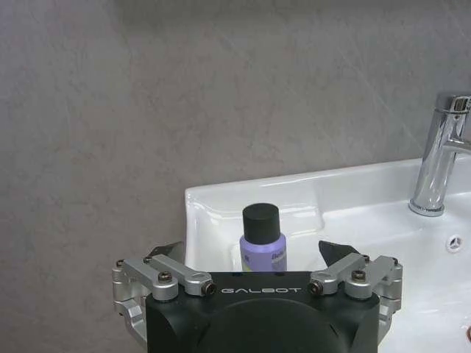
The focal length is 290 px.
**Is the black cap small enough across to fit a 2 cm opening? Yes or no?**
No

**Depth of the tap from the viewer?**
41.6 cm

